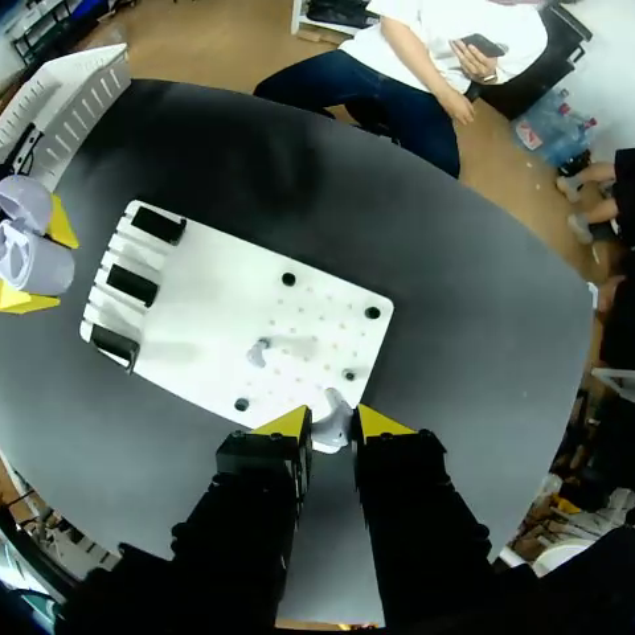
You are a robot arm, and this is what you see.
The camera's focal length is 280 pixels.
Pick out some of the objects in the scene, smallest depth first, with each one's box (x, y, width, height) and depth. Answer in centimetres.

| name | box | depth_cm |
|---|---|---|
| white pegboard | [82, 201, 312, 228] | 23.7 |
| black chair | [344, 82, 139, 61] | 74.8 |
| plastic water bottle | [512, 102, 60, 51] | 109.7 |

